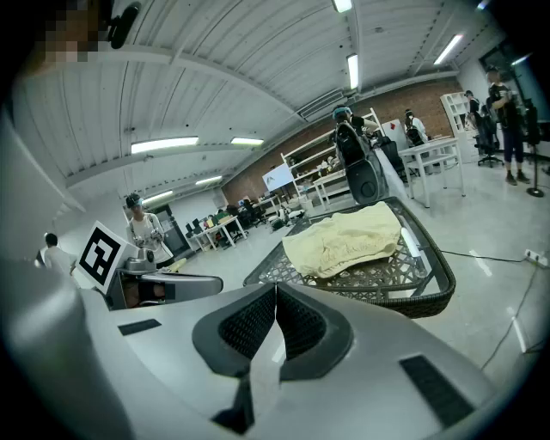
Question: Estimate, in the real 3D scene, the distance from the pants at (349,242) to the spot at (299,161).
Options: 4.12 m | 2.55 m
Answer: 4.12 m

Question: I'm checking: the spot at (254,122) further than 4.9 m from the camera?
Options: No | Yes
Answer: No

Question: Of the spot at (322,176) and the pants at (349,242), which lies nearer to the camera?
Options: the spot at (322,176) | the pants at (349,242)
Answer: the pants at (349,242)

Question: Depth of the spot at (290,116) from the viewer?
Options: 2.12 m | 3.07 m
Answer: 3.07 m

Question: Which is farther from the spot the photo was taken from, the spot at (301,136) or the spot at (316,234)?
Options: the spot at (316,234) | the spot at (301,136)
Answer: the spot at (301,136)

